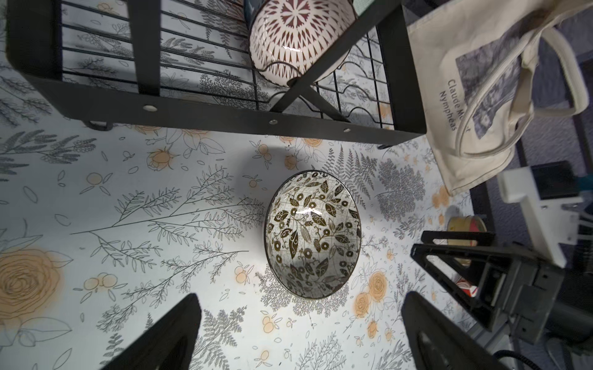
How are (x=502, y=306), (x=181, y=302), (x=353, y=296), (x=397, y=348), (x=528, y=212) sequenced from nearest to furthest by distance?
(x=181, y=302), (x=502, y=306), (x=528, y=212), (x=353, y=296), (x=397, y=348)

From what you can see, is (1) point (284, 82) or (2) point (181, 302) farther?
(1) point (284, 82)

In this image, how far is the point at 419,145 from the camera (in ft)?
1.449

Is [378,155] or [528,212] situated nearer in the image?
[528,212]

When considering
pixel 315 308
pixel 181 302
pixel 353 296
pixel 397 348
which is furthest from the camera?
pixel 397 348

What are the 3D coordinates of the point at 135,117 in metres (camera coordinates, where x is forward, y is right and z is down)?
(0.157, -0.124, -0.047)

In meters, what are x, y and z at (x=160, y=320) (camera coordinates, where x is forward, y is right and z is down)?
(0.079, -0.053, 0.048)

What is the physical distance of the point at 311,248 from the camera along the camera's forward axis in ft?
0.816

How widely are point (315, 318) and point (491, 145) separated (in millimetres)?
476

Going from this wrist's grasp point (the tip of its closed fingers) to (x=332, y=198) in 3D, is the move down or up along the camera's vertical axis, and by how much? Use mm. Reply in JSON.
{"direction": "up", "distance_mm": 34}

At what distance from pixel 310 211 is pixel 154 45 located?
0.657 ft

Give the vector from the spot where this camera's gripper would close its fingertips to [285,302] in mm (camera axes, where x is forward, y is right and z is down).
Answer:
(141, -16, 76)

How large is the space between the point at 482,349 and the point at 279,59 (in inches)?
11.17

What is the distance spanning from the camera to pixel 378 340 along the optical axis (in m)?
0.299

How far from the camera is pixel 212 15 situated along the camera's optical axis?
0.789 ft

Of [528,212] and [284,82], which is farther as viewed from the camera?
[284,82]

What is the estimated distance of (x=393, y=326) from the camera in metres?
0.320

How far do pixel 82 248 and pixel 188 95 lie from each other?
0.496 ft

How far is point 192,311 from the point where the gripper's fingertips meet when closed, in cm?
5.1

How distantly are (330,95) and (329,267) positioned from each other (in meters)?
0.232

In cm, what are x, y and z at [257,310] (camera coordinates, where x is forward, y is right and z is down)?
(21.8, -4.5, 12.5)

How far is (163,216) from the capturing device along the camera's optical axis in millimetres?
188

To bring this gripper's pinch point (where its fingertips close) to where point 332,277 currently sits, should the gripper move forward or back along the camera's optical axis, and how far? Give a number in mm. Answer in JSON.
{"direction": "forward", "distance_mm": 123}

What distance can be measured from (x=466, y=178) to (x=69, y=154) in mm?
627

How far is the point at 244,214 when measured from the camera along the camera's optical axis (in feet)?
0.742

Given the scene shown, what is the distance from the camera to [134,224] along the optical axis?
176 mm

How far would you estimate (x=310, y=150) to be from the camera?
287mm
